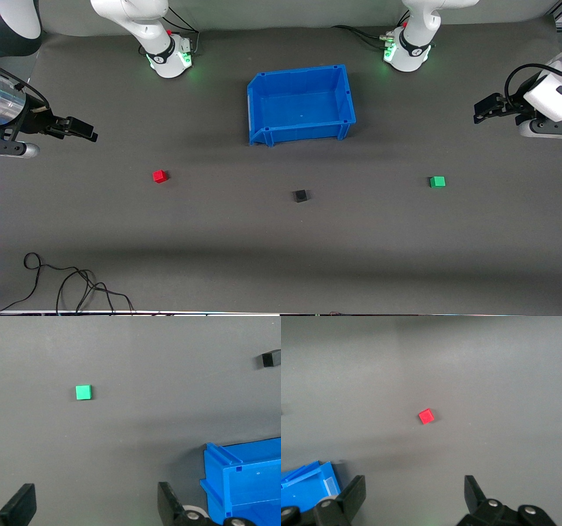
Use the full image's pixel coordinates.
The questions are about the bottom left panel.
**What distance separates the green cube located at x=83, y=392 from the camera? Round it. Spell it out.**
Fifty-five centimetres

**Compared to 10 centimetres, is the green cube located at x=83, y=392 wider?**
No

